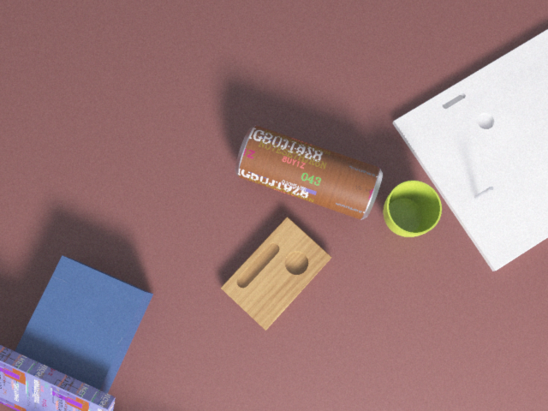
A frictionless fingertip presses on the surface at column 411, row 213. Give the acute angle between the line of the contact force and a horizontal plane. ~90 degrees
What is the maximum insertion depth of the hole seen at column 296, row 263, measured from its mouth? ~0.6 cm
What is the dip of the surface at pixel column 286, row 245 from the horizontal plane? ~0 degrees
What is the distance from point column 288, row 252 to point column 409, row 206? ~13.0 cm
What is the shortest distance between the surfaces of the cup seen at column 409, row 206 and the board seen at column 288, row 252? ~6.1 cm
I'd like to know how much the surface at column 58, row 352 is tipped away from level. ~0 degrees
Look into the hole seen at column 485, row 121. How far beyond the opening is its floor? ~0.5 cm
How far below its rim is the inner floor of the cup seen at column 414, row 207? ~4.4 cm
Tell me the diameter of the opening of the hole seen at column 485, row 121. ~1.8 cm
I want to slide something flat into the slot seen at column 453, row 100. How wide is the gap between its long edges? ~0.7 cm
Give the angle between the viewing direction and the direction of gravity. ~11 degrees
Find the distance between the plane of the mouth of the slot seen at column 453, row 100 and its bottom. ~0.6 cm
